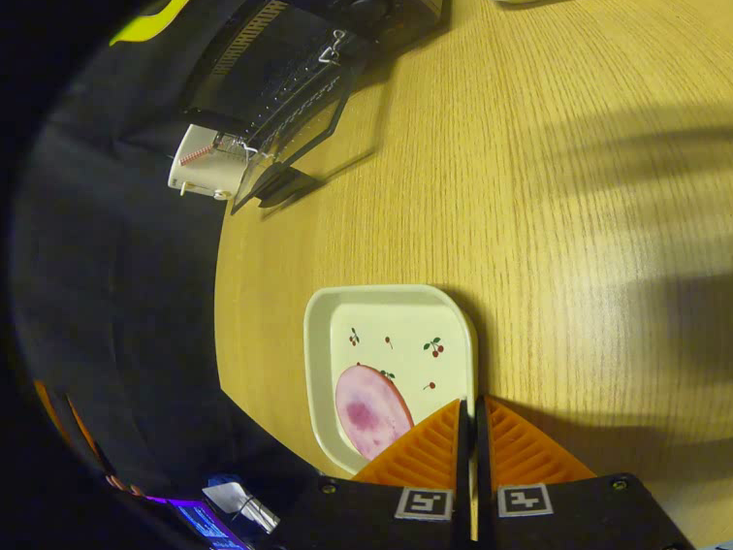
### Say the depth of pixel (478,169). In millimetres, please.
155

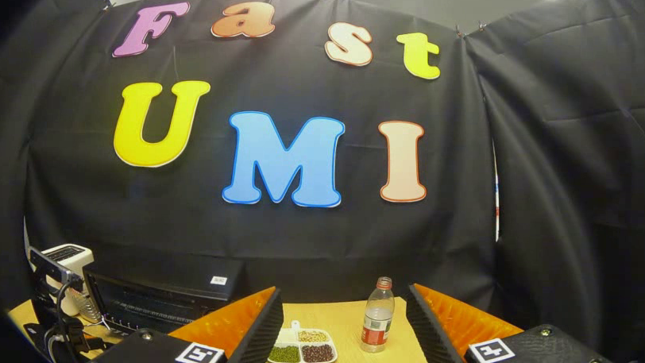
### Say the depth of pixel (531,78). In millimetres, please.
605

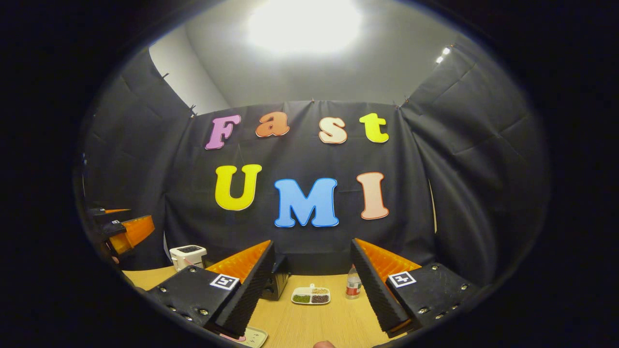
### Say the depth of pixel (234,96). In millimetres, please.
2044

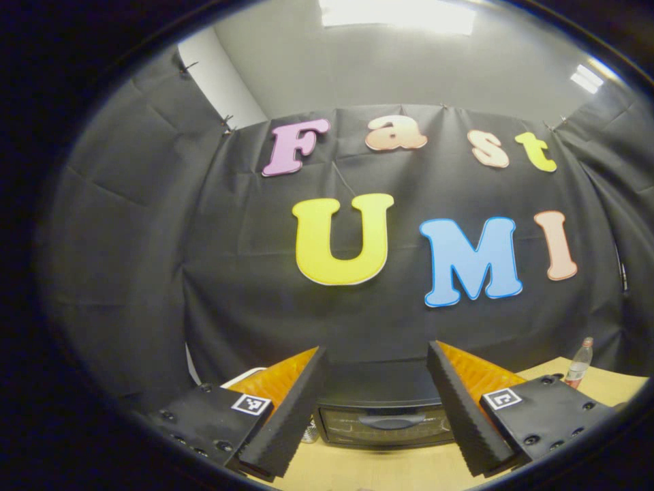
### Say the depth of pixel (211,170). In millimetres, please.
979

